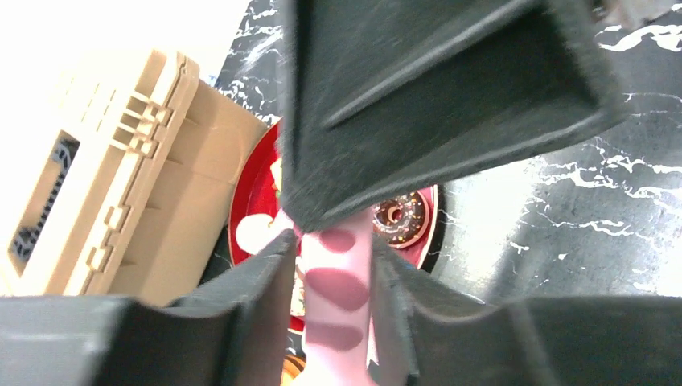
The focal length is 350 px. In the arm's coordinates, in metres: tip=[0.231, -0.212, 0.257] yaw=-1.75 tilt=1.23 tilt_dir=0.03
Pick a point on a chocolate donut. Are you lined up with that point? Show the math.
Chocolate donut: pixel (404, 212)
Spot straight below the gripper: (454, 274)
Offset right in the image ~ -0.038 m
Offset up in the image ~ 0.061 m
Image right, in the arm's axes = (cos(yaw), sin(yaw)) = (cos(-1.75), sin(-1.75)) = (-0.178, -0.984)
Image up, in the arm's axes = (-sin(yaw), cos(yaw)) = (0.984, -0.178)
Move = offset right * image right + offset up * image up = -0.038 * (-0.178, -0.984) + 0.061 * (0.984, -0.178) = (0.067, 0.027) m
New position = tip + move = (0.231, -0.212) + (0.067, 0.027) = (0.298, -0.185) m
Distance to move = sqrt(0.067**2 + 0.027**2) = 0.072 m
Lined up (within 0.02 m)? 0.072 >= 0.02, so no
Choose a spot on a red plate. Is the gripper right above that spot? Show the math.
Red plate: pixel (254, 200)
Spot straight below the gripper: (454, 274)
Offset right in the image ~ -0.278 m
Offset up in the image ~ 0.117 m
Image right, in the arm's axes = (cos(yaw), sin(yaw)) = (cos(-1.75), sin(-1.75)) = (-0.178, -0.984)
Image up, in the arm's axes = (-sin(yaw), cos(yaw)) = (0.984, -0.178)
Move = offset right * image right + offset up * image up = -0.278 * (-0.178, -0.984) + 0.117 * (0.984, -0.178) = (0.165, 0.253) m
New position = tip + move = (0.231, -0.212) + (0.165, 0.253) = (0.396, 0.041) m
Distance to move = sqrt(0.165**2 + 0.253**2) = 0.302 m
Lined up (within 0.02 m)? 0.302 >= 0.02, so no
